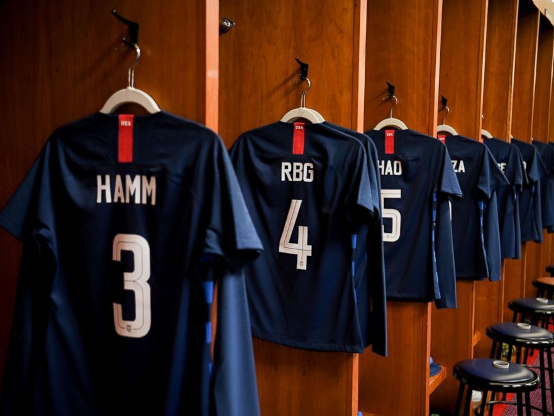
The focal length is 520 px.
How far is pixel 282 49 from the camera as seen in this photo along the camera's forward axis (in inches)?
81.7

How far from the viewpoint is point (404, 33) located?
2.69 meters

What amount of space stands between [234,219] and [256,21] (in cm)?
121

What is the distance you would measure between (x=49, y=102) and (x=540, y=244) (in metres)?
5.75

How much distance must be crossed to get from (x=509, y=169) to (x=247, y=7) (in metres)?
2.62

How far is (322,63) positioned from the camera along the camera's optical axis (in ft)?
6.73

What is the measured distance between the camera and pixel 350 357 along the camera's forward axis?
1.99m

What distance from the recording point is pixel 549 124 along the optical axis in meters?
6.40

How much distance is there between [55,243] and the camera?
1.33 meters

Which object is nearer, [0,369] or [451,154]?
[0,369]

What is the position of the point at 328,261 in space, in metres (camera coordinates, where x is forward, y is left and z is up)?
(1.92, -0.19, -0.20)

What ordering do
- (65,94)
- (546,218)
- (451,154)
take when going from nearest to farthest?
1. (65,94)
2. (451,154)
3. (546,218)

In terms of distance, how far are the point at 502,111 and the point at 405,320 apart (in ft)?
7.49

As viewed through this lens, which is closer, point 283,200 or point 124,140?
point 124,140

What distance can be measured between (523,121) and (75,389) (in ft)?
15.2

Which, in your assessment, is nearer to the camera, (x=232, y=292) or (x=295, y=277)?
(x=232, y=292)

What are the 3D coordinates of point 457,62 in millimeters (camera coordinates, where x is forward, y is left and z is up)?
(3490, -1201, 967)

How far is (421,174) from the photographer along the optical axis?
8.32ft

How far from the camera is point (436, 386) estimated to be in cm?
324

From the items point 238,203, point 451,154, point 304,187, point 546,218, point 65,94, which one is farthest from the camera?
point 546,218

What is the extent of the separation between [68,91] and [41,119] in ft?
0.50

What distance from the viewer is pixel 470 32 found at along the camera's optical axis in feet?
11.2

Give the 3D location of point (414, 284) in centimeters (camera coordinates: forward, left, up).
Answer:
(256, -67, -38)
